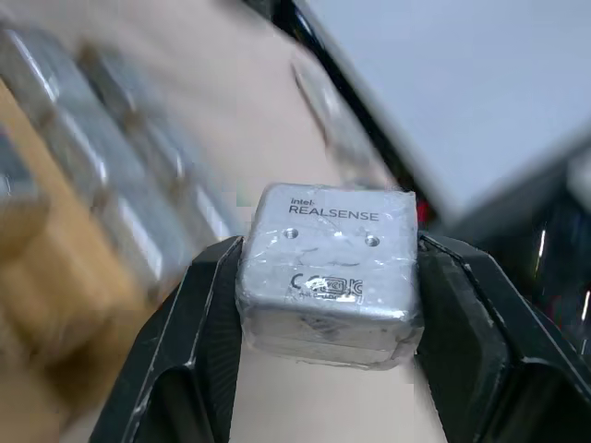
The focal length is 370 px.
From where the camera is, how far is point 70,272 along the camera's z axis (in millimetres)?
129

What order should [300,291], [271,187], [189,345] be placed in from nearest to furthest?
[189,345] < [300,291] < [271,187]

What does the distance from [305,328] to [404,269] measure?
0.026 meters

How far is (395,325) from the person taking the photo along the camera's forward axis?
79 millimetres

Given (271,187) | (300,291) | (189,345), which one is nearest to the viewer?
(189,345)

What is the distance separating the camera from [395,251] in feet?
0.287

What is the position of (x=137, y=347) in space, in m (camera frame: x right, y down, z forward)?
(-0.026, 0.022, 0.063)

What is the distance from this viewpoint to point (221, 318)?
2.88 inches

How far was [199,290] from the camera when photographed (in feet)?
0.233

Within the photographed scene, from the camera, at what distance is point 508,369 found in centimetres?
5.6

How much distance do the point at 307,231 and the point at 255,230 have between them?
0.043 feet

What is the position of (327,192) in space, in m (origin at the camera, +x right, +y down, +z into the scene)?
(0.010, -0.007, 0.102)

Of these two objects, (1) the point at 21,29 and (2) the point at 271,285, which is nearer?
(2) the point at 271,285

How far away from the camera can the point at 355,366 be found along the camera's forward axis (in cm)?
9.7

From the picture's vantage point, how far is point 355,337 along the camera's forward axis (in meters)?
0.085

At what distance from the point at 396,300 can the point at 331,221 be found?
0.086 ft

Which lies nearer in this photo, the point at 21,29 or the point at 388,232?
the point at 388,232

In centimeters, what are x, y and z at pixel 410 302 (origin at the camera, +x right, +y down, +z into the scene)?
(2.6, 1.8, 7.9)

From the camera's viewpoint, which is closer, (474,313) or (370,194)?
(474,313)

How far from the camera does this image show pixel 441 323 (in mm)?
71

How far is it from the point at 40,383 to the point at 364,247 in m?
0.100
